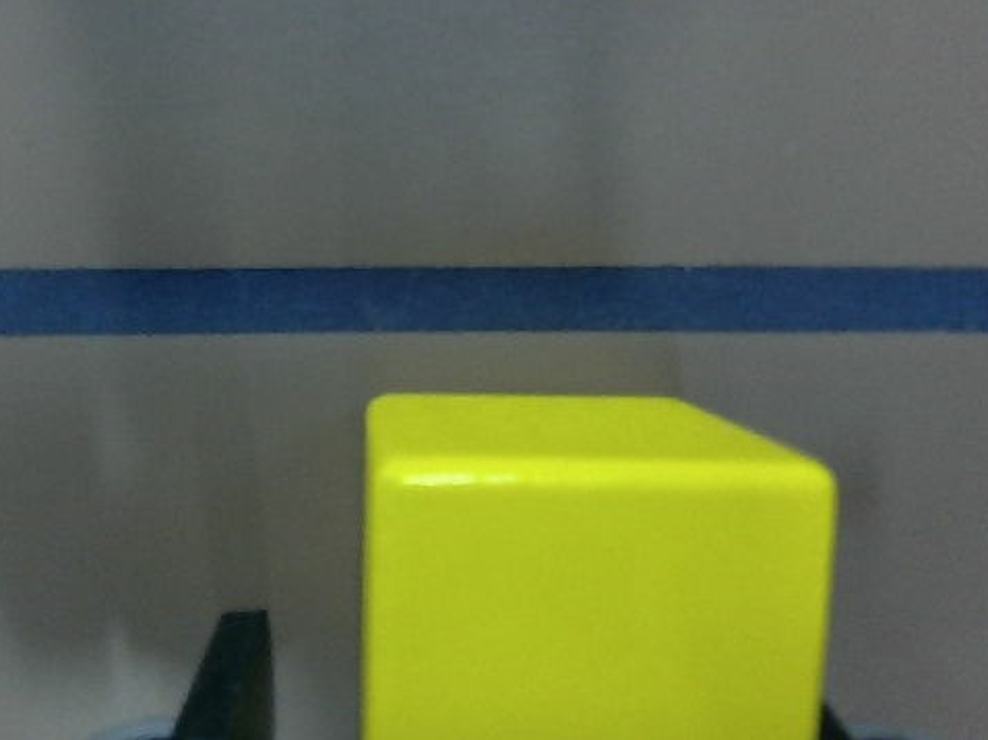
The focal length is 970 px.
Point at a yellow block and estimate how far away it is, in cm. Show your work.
Location: (600, 571)
Edge pixels: (364, 618), (825, 618)
Span in the image = 825 - 364 = 461 px
True span: about 5.2 cm
Distance from the camera = focal length * true span / span in the image = 970 * 5.2 / 461 = 10.9 cm
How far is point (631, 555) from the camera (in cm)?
10.6
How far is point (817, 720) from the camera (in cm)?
11.3
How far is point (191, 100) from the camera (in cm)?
15.4
